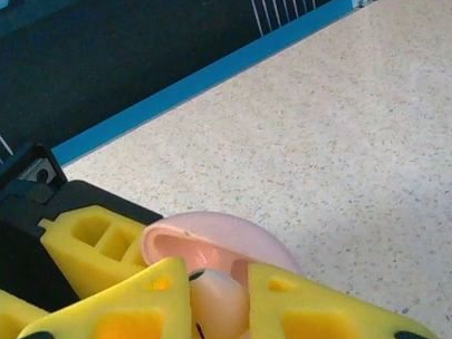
1. Compute the distance from the fingertips to the small pale earbud near <219, 298>. Answer in mm.
Approximately 9 millimeters.
